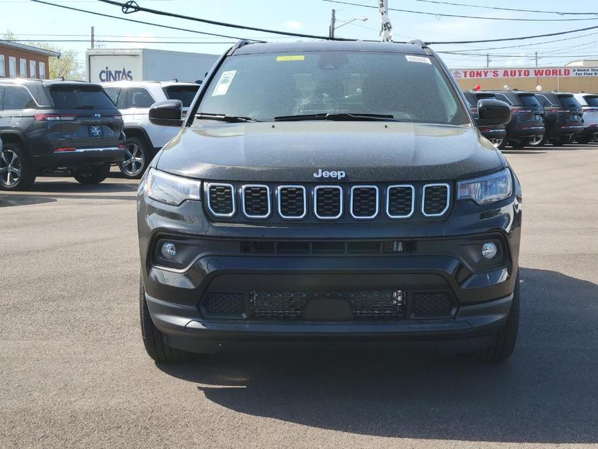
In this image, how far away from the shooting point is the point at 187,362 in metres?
4.55

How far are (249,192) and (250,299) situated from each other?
47 centimetres

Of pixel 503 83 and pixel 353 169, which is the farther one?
pixel 503 83

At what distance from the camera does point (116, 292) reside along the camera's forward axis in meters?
6.38

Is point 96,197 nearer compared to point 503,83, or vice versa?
point 96,197

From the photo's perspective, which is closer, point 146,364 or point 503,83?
point 146,364

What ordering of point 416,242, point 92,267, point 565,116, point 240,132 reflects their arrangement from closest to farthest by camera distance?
point 416,242
point 240,132
point 92,267
point 565,116

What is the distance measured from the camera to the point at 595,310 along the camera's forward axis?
18.9 feet

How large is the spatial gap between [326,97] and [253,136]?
0.94 meters

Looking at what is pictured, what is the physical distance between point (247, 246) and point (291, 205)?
260 millimetres

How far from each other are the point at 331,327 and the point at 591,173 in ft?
53.4

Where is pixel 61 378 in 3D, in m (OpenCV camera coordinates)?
(-1.20, 0.77, 4.31)

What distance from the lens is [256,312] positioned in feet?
12.3

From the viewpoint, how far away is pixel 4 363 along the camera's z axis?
458 centimetres

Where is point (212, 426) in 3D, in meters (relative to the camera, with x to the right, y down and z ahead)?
(-0.37, 0.86, 3.65)

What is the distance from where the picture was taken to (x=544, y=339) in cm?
501

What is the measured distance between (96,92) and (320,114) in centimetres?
1099

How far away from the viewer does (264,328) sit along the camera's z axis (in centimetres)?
373

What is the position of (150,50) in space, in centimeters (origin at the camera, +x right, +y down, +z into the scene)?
(-464, -544, 2680)

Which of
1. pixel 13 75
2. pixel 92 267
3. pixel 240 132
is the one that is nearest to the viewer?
pixel 240 132

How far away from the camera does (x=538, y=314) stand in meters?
5.64

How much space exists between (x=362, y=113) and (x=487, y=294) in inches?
61.1

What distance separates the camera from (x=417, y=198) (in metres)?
3.70
